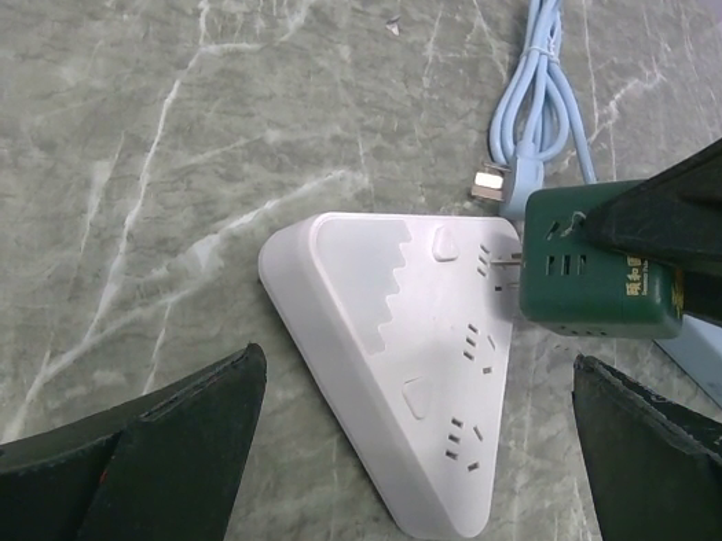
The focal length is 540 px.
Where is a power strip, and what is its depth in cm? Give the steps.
Location: (395, 304)
Endpoints: (381, 496), (391, 214)
Size in pixels = sqrt((391 - 381)**2 + (496 - 214)**2) = 282 px
Physical size ~ 10.7 cm
Distance from the camera = focal length * physical size / size in pixels = 540 * 10.7 / 282 = 20.5 cm
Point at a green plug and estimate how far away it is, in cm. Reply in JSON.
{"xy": [582, 289], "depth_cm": 20.4}
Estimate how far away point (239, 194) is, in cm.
21.9
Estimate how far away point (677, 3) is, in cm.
66.8
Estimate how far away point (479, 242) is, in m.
0.24
